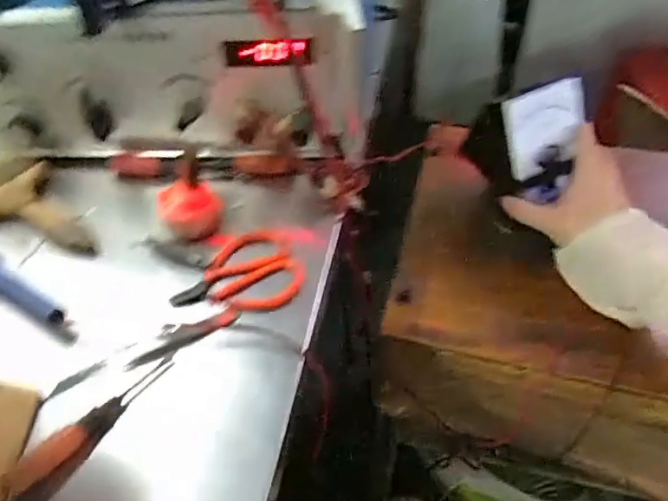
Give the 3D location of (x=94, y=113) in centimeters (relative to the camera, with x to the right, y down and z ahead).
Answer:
(-23.9, -13.7, 52.0)

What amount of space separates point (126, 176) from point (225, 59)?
175 mm

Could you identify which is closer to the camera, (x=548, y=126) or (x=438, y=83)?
(x=548, y=126)

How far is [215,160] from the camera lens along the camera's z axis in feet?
1.777

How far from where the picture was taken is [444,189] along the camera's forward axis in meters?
0.679

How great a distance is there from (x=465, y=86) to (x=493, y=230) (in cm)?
98.0

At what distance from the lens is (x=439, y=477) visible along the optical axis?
2.690 ft

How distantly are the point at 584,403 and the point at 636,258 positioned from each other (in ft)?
0.469

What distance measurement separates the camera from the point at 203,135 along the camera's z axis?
0.532 m

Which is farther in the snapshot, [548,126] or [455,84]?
[455,84]

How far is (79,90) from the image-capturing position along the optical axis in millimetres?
502

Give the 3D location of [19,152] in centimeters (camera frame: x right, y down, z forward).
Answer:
(-33.2, -10.3, 54.3)

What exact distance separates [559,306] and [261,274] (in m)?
0.300

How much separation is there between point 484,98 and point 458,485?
1.071 meters

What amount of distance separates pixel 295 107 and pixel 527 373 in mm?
329

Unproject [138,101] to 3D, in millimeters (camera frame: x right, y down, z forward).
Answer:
(-190, -144, 508)

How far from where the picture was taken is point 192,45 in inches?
17.80

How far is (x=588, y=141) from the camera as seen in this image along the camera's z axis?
0.582 metres

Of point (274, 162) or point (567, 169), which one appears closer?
point (274, 162)

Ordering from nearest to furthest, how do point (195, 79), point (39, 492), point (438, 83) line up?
point (39, 492)
point (195, 79)
point (438, 83)

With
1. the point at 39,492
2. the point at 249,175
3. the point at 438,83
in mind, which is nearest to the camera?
the point at 39,492

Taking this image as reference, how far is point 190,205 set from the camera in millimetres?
450

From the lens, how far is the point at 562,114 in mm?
570
